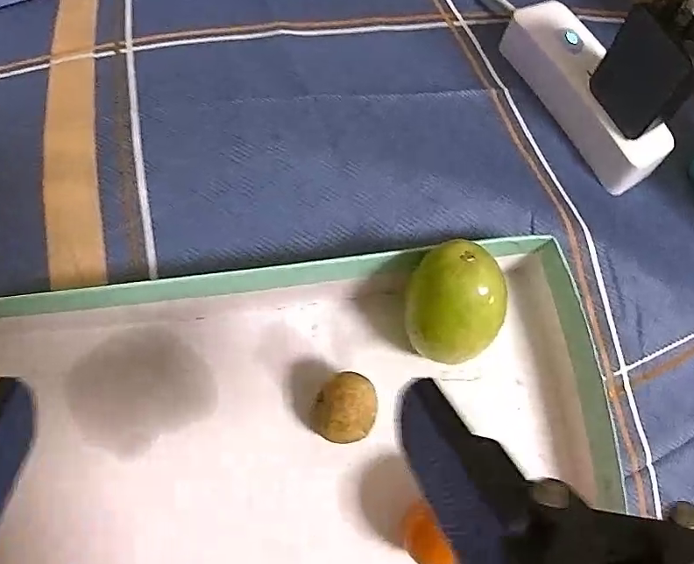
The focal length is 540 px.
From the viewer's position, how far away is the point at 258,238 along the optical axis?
223 mm

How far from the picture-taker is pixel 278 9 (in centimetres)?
28.3

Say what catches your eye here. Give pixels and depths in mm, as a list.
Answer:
- power strip [588,95]: 258 mm
- green fruit [456,301]: 181 mm

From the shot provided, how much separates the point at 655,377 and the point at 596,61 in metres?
0.170

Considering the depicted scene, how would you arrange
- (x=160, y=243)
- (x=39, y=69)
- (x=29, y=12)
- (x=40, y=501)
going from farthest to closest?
1. (x=29, y=12)
2. (x=39, y=69)
3. (x=160, y=243)
4. (x=40, y=501)

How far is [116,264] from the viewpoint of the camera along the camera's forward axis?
0.686 ft

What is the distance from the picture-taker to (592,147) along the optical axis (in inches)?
10.52

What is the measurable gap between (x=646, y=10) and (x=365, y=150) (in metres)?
0.157

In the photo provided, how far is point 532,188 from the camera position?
258mm

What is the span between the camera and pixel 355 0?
0.295m

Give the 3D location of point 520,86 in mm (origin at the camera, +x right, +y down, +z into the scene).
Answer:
(106, -109, 288)

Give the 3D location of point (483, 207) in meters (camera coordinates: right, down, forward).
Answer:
(0.066, -0.034, 0.248)

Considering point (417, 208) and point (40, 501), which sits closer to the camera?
point (40, 501)

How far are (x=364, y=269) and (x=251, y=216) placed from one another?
5.7 cm

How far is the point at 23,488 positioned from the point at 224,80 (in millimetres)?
213

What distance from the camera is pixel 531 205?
0.832 feet

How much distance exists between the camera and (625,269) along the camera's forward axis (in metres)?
0.249

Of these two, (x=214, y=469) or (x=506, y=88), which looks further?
(x=506, y=88)
